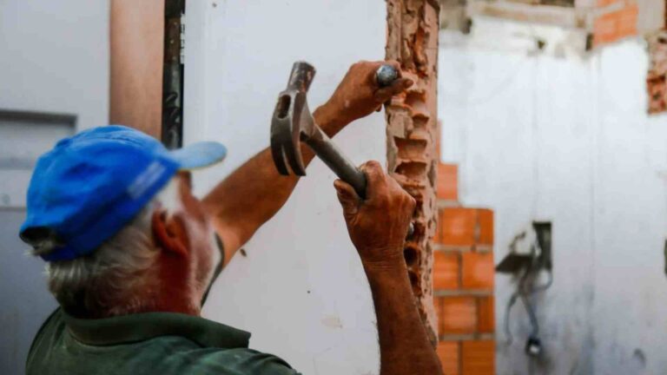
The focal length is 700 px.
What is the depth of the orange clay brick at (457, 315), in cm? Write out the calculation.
Endpoints: (438, 315), (477, 315)
Physical size: about 23.9 cm
Apparent size = 477 - 438 = 39 px
Depth = focal length * physical size / apparent size = 700 * 23.9 / 39 = 429.0 cm
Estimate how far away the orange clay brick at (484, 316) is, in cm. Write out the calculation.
Endpoints: (485, 296), (486, 333)
Physical size: about 23.0 cm
Apparent size = sqrt((486 - 485)^2 + (333 - 296)^2) = 37 px
Depth = focal length * physical size / apparent size = 700 * 23.0 / 37 = 435.1 cm
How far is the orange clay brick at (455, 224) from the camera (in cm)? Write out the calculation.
Endpoints: (438, 224), (476, 224)
Physical size: about 22.9 cm
Apparent size = 476 - 438 = 38 px
Depth = focal length * physical size / apparent size = 700 * 22.9 / 38 = 421.8 cm
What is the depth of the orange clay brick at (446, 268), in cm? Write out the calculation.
Endpoints: (446, 251), (446, 289)
Physical size: about 22.9 cm
Apparent size = 289 - 251 = 38 px
Depth = focal length * physical size / apparent size = 700 * 22.9 / 38 = 421.8 cm
